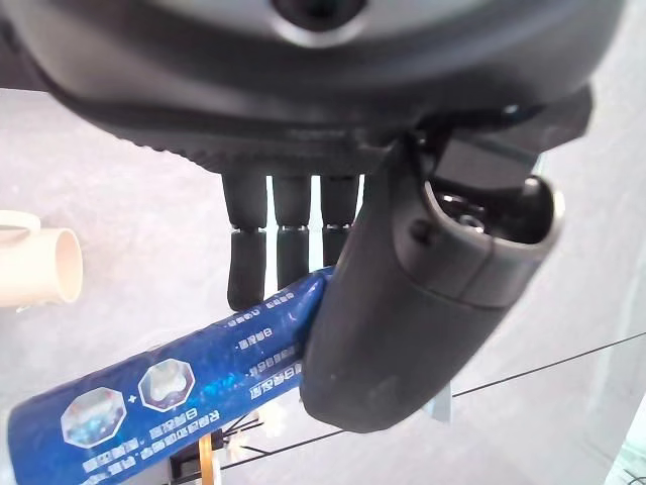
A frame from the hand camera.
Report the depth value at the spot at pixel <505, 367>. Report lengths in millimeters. 665 mm
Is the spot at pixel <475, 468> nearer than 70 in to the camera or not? Yes
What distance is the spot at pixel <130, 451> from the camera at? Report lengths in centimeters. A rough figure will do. 7 cm
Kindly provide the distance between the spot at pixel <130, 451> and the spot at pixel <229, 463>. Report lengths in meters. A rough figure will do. 0.48 m
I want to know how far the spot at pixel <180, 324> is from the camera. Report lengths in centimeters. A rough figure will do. 40 cm
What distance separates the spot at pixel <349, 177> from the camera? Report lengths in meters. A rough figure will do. 0.12 m
